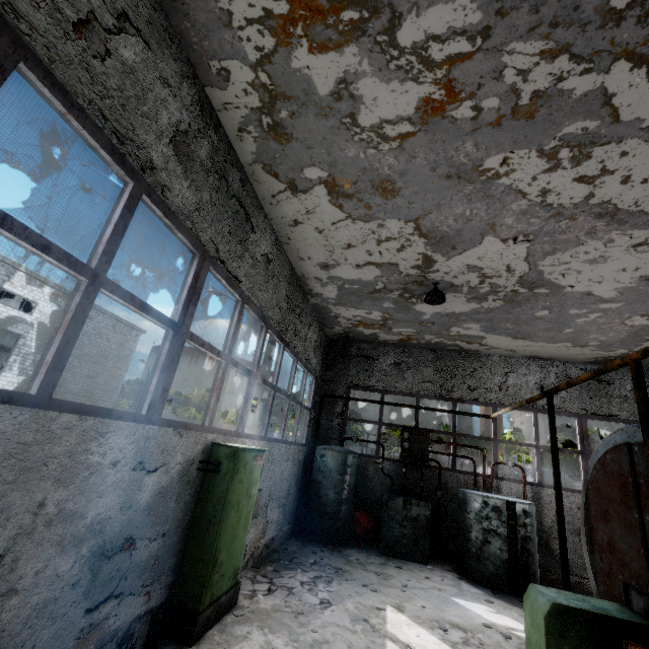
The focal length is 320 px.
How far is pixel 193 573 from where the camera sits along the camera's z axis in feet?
15.0

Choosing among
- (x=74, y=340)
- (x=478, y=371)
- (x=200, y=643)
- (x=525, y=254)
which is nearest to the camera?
(x=74, y=340)

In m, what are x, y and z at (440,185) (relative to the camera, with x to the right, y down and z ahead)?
(1.88, -2.26, 5.27)

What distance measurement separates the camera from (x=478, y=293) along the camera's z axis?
8.24 meters

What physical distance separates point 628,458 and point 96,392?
117 feet

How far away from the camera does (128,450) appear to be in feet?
11.8

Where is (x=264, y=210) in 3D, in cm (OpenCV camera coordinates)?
(-121, -228, 649)

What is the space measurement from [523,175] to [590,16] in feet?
6.36

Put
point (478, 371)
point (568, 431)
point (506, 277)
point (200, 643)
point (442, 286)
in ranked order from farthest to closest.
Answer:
point (568, 431) > point (478, 371) > point (442, 286) > point (506, 277) > point (200, 643)

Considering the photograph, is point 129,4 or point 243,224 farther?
point 243,224

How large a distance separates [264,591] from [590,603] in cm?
516

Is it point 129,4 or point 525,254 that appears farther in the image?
point 525,254

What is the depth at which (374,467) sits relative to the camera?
11484 mm

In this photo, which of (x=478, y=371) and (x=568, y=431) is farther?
(x=568, y=431)

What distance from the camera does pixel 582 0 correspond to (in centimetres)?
303

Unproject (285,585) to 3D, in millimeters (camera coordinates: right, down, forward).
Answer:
(-774, 5174, 6430)

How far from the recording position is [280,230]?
7.09 m

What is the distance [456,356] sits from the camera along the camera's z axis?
1242cm

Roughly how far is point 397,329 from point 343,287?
3244mm

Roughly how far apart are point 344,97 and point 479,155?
209cm

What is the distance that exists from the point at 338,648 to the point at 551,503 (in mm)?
8853

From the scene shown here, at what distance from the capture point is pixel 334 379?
12.9m

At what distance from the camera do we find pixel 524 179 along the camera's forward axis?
493 centimetres
